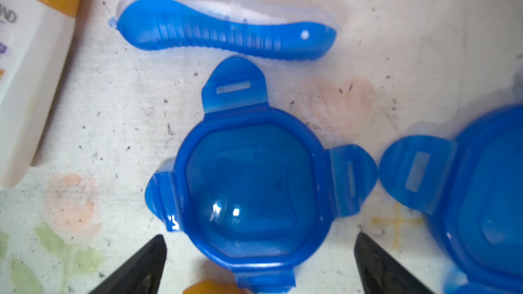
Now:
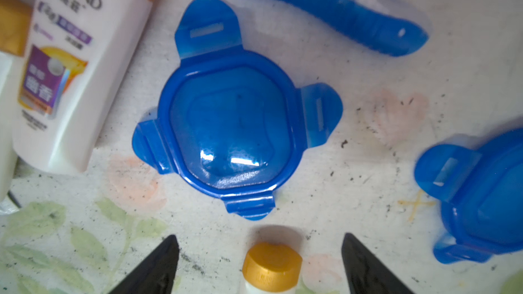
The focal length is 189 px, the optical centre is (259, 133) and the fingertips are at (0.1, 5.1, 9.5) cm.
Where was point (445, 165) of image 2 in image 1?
[415, 163]
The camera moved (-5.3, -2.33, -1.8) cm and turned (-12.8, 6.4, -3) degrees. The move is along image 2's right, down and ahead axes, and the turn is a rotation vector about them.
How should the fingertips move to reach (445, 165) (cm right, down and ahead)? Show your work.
Match in image 1: (415, 163)
Lens distortion: small
With the camera's turn undone = (415, 163) rotated by (12.8, -6.4, 3) degrees = (380, 127)
Disparity in x = 380 - 445 = -65 px
Pixels from centre = 380 - 259 = 121 px
Depth = (focal length × move right - pixels from centre × move ahead) / disparity = (189 × (-5.3) - 121 × (-1.8)) / (-65) = (-1001.7 - (-217.8)) / (-65) = -783.9 / (-65) = 12.1 cm
Right of the camera ≈ 12.0 cm
Down from the camera ≈ 1.9 cm
Offset = (right, down, depth) - fingertips = (12.0, 1.9, 12.1) - (0.1, 5.1, 9.5) = (11.9, -3.2, 2.6) cm
Between the fingers? no
